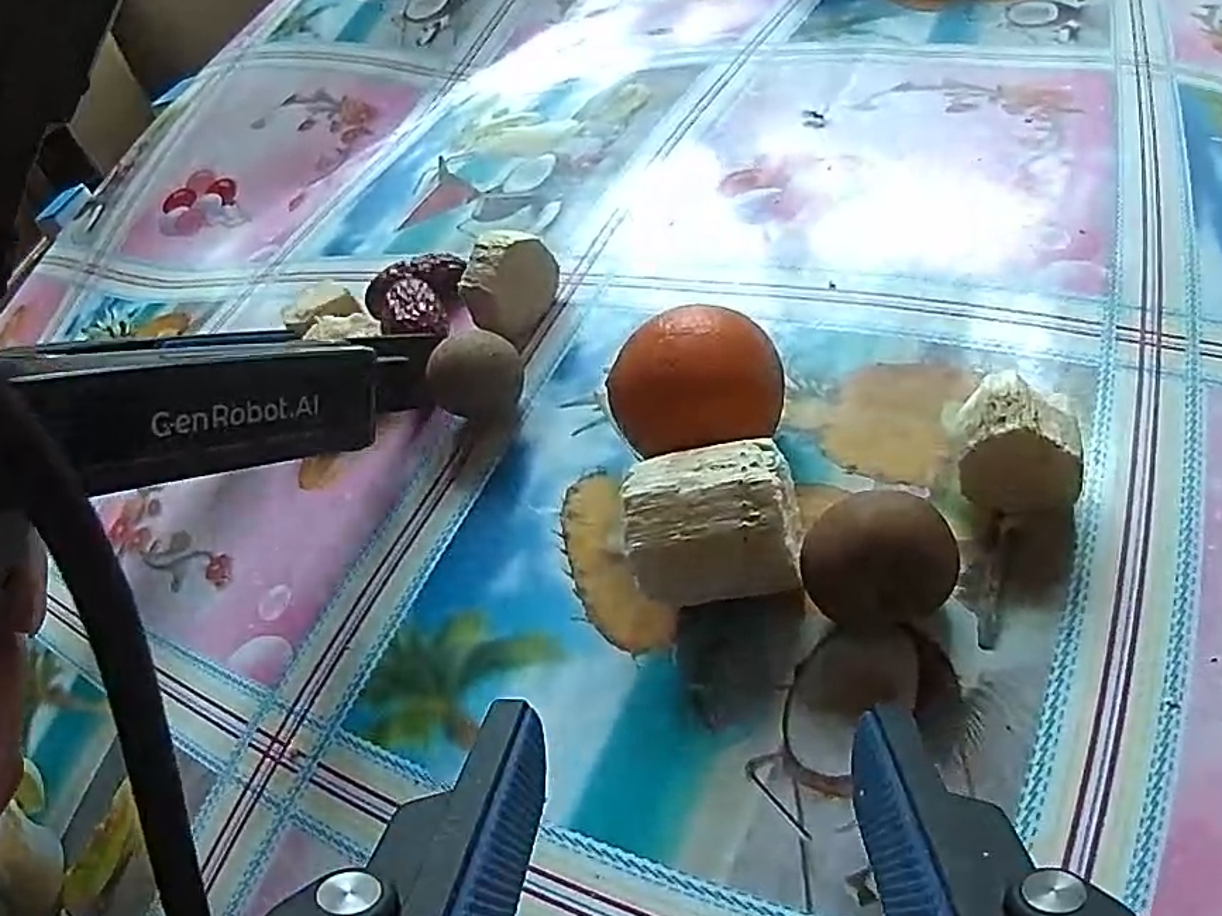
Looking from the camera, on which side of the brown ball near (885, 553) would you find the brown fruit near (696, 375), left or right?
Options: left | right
left
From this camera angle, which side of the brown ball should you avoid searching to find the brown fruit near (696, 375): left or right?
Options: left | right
right
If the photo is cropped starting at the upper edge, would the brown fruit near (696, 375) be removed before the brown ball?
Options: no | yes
yes
